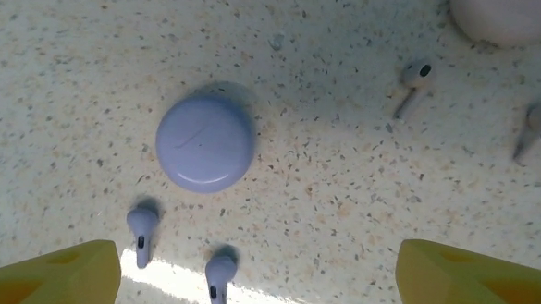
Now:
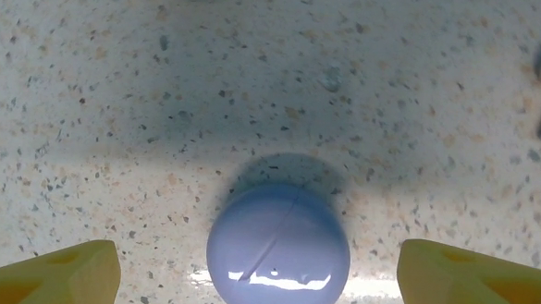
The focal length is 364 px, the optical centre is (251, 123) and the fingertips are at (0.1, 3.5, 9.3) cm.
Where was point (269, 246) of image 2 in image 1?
[198, 130]
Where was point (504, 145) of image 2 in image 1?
[373, 116]
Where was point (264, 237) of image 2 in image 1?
[196, 123]
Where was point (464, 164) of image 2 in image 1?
[345, 122]
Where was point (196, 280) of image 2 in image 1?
[142, 156]
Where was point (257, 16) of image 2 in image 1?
out of view
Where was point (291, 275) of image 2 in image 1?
[208, 154]
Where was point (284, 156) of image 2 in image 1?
[231, 84]
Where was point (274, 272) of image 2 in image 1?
[198, 147]
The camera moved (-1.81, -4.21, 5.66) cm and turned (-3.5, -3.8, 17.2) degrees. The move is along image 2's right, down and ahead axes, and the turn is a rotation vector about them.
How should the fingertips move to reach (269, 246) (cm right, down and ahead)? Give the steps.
Match in image 1: (198, 130)
Lens distortion: small
Corrected for the turn = (198, 130) rotated by (3.5, 3.8, -17.2) degrees = (223, 120)
Shift in y = 120 - 246 = -126 px
Pixels from centre = 120 - 123 = -3 px
Depth = (focal length * move down - pixels from centre * move ahead) / shift = (364 * (-4.21) - (-3) * 5.66) / (-126) = (-1532.44 - (-16.98)) / (-126) = -1515.46 / (-126) = 12.0 cm
Right of the camera = (x - centre x) * depth / focal length = (269 - 251) * 12.0 / 364 = 0.6 cm
Down from the camera = (y - centre y) * depth / focal length = (246 - 123) * 12.0 / 364 = 4.1 cm
Offset = (right, down, depth) - fingertips = (0.6, 4.1, 12.0) - (0.1, 3.5, 9.3) = (0.5, 0.6, 2.7) cm
Is that point where the fingertips would close? no
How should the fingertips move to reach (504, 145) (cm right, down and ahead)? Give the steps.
Match in image 1: (373, 116)
Lens distortion: small
Corrected for the turn = (373, 116) rotated by (3.5, 3.8, -17.2) degrees = (390, 53)
Shift in x = 390 - 504 = -114 px
Pixels from centre = 390 - 251 = 139 px
Depth = (focal length * move right - pixels from centre * move ahead) / shift = (364 * (-1.81) - 139 * 5.66) / (-114) = (-658.84 - 786.74) / (-114) = -1445.58 / (-114) = 12.7 cm
Right of the camera = (x - centre x) * depth / focal length = (504 - 251) * 12.7 / 364 = 8.8 cm
Down from the camera = (y - centre y) * depth / focal length = (145 - 123) * 12.7 / 364 = 0.8 cm
Offset = (right, down, depth) - fingertips = (8.8, 0.8, 12.7) - (0.1, 3.5, 9.3) = (8.7, -2.7, 3.4) cm
Is that point where the fingertips would close? no
